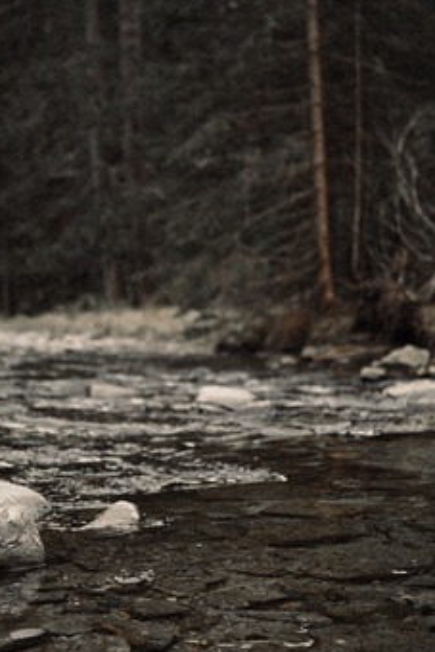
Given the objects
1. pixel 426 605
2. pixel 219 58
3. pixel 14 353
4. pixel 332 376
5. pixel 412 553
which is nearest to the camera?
pixel 426 605

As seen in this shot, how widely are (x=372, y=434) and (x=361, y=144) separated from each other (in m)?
8.40

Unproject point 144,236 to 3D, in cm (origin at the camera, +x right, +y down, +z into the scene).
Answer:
(-164, -200, 1886)

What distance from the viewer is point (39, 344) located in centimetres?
1459

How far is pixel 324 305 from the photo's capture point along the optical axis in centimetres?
1253

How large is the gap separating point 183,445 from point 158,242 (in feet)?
45.3

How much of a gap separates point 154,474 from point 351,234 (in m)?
9.58

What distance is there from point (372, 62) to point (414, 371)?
6921 mm

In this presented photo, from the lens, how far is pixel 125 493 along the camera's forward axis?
13.3 feet

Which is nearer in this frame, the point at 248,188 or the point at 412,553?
the point at 412,553

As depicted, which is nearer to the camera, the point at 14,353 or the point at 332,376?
the point at 332,376

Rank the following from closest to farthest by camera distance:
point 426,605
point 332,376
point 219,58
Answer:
point 426,605, point 332,376, point 219,58

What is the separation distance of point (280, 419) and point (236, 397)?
0.89 m

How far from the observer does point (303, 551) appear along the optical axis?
10.5ft

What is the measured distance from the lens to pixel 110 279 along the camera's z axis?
65.7 ft

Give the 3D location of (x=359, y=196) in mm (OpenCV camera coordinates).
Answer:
(2131, -1949, 12691)

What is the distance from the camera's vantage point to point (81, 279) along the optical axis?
82.0ft

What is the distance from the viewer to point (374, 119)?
13.5 metres

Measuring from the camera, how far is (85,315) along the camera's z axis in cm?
1822

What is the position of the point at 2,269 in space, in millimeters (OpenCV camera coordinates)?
(-5741, -1516, 22419)

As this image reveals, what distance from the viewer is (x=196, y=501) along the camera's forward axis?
3907 mm

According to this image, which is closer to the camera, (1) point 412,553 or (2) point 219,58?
(1) point 412,553

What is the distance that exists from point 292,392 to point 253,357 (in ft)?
12.8
